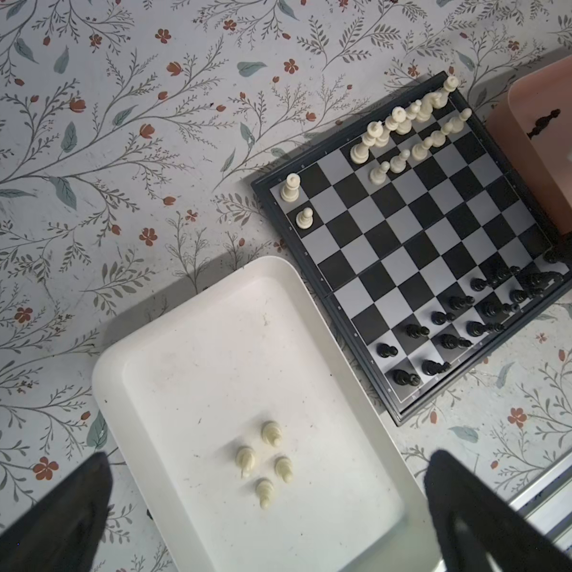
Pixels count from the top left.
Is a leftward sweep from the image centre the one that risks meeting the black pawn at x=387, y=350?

No

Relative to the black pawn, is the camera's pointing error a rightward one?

No

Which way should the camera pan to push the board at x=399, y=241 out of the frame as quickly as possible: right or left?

Left

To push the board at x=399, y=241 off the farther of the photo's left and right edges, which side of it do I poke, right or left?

Right

